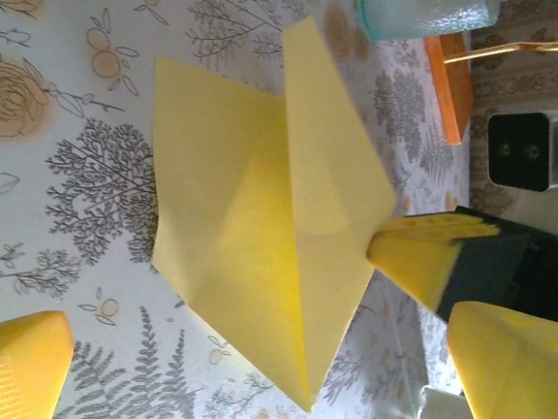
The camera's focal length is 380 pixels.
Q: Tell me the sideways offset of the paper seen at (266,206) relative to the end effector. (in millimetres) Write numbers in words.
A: seven millimetres to the right
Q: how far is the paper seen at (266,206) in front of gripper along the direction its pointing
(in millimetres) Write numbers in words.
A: one hundred thirty-one millimetres
